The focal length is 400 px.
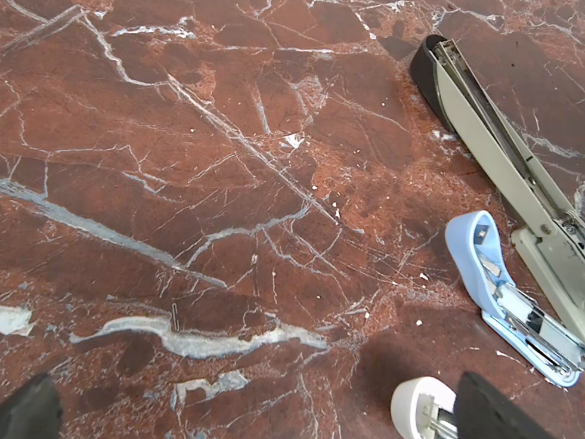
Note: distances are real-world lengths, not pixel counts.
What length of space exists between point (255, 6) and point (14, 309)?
9.59 inches

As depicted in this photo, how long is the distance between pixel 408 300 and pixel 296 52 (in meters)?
0.174

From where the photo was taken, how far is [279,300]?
8.77 inches

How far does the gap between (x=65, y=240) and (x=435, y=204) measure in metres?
0.222

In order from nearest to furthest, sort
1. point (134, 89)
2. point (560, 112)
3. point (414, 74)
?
point (134, 89), point (414, 74), point (560, 112)

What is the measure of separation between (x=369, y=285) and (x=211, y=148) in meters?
0.119

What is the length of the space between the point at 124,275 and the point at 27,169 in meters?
0.078

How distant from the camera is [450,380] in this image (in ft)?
0.773

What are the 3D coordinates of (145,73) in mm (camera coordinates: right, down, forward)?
(-96, -90, 245)

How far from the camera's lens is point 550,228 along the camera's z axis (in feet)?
0.849

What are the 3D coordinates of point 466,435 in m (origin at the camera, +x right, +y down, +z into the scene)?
(0.038, 0.043, 0.099)

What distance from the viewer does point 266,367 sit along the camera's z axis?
210 millimetres

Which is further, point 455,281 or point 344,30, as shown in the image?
point 344,30

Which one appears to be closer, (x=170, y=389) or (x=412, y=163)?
(x=170, y=389)

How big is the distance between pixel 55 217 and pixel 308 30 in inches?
8.45

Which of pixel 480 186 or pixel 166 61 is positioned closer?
pixel 166 61

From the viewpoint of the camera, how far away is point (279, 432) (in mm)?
202

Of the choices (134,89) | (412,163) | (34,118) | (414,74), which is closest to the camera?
(34,118)

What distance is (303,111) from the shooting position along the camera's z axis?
269mm

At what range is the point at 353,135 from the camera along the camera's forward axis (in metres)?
0.274

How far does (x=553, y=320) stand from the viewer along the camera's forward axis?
0.245 m

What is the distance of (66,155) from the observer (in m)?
0.214

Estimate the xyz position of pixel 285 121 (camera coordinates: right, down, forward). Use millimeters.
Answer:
(-5, -62, 263)
